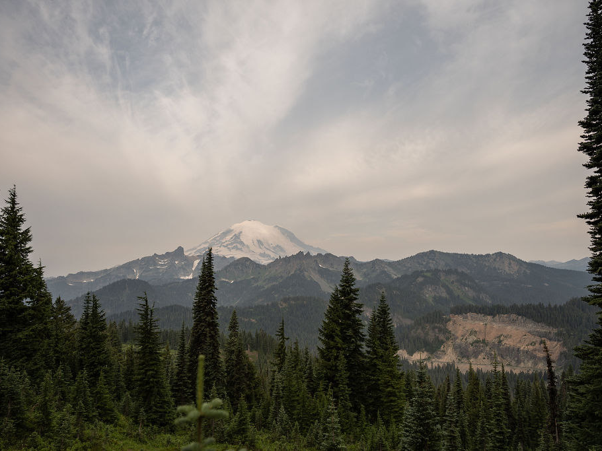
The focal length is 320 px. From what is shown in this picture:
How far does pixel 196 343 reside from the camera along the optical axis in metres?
47.8

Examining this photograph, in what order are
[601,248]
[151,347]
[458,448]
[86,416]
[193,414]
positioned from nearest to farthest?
[193,414] → [601,248] → [86,416] → [458,448] → [151,347]

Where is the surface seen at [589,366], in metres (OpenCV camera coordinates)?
(16.66, 8.13, 17.81)

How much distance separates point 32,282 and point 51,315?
14.5 metres

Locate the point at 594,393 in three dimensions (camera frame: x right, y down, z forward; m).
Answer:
(16.50, 9.48, 17.35)

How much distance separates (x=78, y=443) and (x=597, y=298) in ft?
110

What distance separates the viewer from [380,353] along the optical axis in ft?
133

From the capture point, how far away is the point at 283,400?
3884cm

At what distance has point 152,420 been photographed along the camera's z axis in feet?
119

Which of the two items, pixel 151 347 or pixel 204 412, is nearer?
pixel 204 412

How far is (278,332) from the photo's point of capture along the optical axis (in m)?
49.5

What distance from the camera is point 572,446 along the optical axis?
19.3 m

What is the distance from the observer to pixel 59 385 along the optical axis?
96.2 feet

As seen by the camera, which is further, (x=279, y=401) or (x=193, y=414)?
(x=279, y=401)

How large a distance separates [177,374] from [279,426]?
23.1 metres

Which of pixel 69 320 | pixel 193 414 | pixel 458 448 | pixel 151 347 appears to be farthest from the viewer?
pixel 69 320

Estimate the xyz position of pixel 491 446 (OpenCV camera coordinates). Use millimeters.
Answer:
(30545, 35283, 49944)

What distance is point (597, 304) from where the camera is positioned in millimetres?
18717

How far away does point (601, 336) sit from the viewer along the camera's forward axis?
59.4ft

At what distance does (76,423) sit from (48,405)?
3487mm

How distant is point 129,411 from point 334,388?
22.3 m

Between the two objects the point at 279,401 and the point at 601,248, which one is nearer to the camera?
the point at 601,248

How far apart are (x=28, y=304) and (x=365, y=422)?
36925 mm
